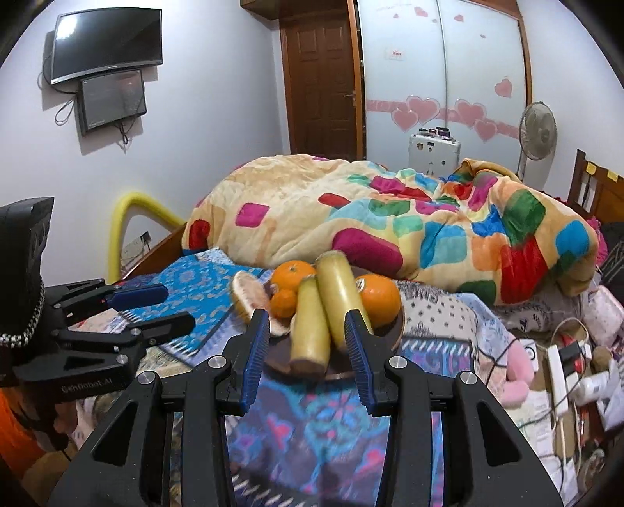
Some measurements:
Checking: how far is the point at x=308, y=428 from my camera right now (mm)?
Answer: 180 millimeters
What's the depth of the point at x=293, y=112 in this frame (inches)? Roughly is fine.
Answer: 94 inches
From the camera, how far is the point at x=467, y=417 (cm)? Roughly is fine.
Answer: 5 centimeters
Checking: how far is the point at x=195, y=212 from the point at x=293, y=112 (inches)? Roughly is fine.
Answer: 88 inches
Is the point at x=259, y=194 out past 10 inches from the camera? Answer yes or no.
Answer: yes
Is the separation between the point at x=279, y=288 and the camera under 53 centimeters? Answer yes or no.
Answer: yes
